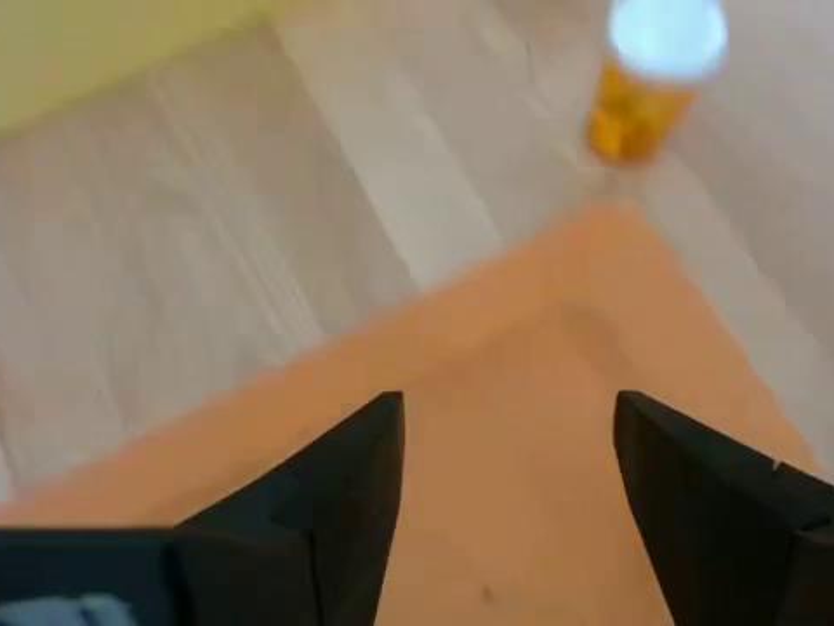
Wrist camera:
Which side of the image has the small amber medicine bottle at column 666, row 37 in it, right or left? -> Right
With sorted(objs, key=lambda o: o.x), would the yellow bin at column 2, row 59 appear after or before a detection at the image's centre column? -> Before
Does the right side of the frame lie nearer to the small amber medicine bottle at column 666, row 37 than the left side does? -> Yes
